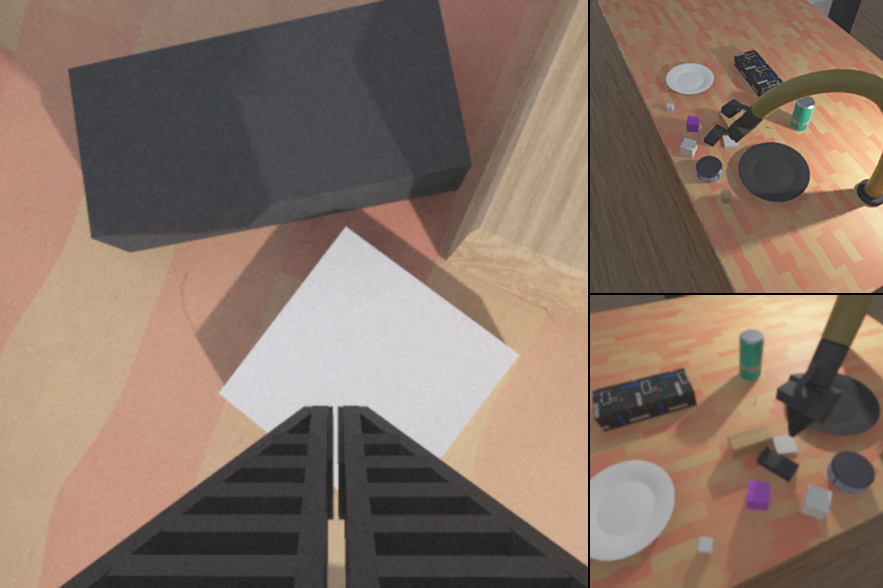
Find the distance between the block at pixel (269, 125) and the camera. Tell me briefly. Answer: 12.6cm from the camera.
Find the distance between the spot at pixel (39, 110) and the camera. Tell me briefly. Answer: 15.6cm from the camera.
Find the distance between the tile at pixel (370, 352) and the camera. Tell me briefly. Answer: 13.2cm from the camera.
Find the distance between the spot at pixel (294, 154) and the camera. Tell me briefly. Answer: 12.5cm from the camera.
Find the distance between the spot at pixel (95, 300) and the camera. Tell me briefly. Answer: 15.0cm from the camera.
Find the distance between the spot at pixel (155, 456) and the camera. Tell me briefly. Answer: 14.5cm from the camera.
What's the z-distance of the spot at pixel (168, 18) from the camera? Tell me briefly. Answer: 15.4cm from the camera.
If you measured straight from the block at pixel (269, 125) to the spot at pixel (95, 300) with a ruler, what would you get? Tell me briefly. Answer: That's roughly 6.2cm.
